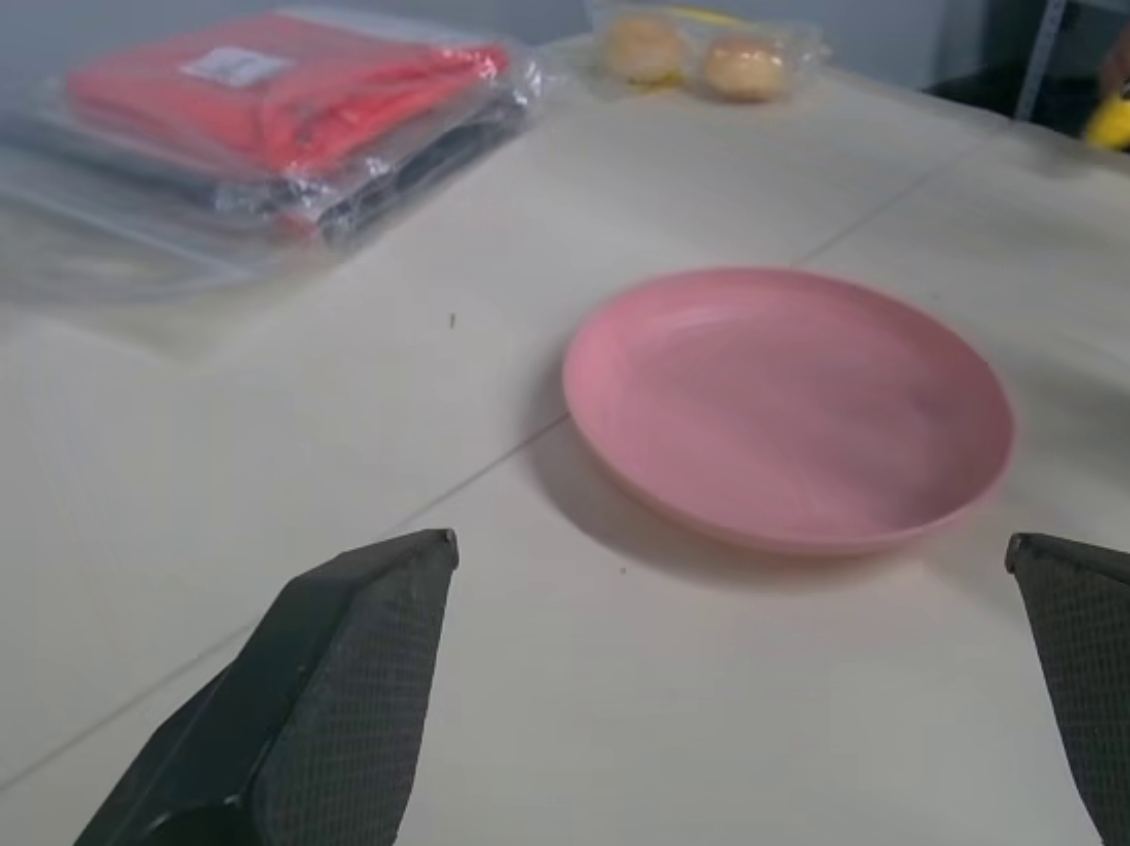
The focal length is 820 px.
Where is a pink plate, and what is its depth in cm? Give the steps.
Position in the image: (787, 404)
Edges: (563, 368), (1009, 457)
Span in pixels = sqrt((1009 - 563)^2 + (457 - 368)^2) = 455 px
True span: about 18.6 cm
Depth = focal length * true span / span in pixels = 820 * 18.6 / 455 = 33.5 cm
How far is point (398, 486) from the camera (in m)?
0.328
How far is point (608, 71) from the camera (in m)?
0.699
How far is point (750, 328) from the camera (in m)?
0.409
